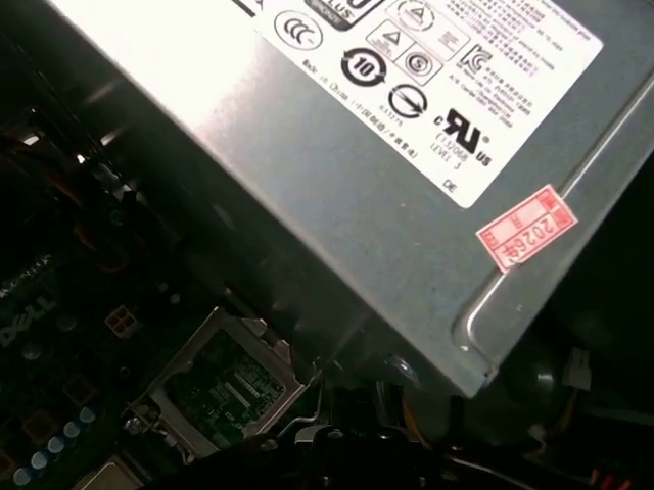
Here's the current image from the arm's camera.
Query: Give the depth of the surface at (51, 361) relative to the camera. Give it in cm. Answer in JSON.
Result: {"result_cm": 16.8}
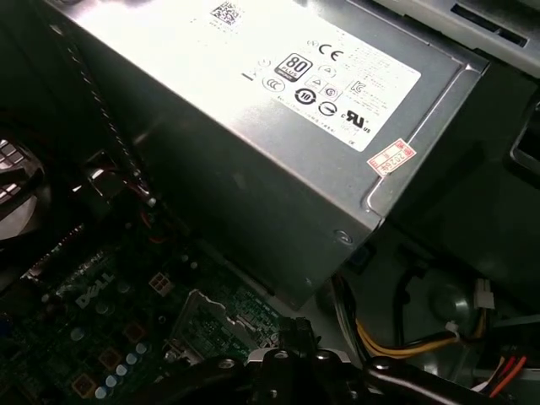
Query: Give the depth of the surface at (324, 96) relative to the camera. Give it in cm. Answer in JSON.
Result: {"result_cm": 10.6}
